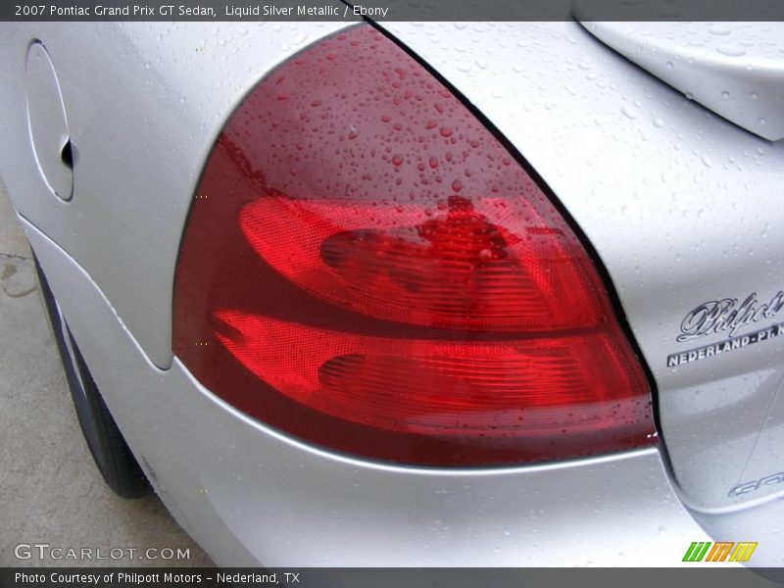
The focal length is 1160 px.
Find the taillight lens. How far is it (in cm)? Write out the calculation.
Pixel: (394, 276)
Opposite edges: (221, 139), (617, 449)
Size in pixels = √((617 − 221)² + (449 − 139)²) = 503 px
Physical size ≈ 43.8 cm
Depth = focal length × physical size ÷ size in pixels = 1160 × 43.8 ÷ 503 = 101.0 cm
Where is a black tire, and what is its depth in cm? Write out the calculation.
Pixel: (94, 411)
Opposite edges: (33, 256), (131, 497)
Size in pixels = √((131 − 33)² + (497 − 256)²) = 260 px
Physical size ≈ 36.3 cm
Depth = focal length × physical size ÷ size in pixels = 1160 × 36.3 ÷ 260 = 162.0 cm
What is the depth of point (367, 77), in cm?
102.6
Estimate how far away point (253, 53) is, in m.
1.052
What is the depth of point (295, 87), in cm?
102.5
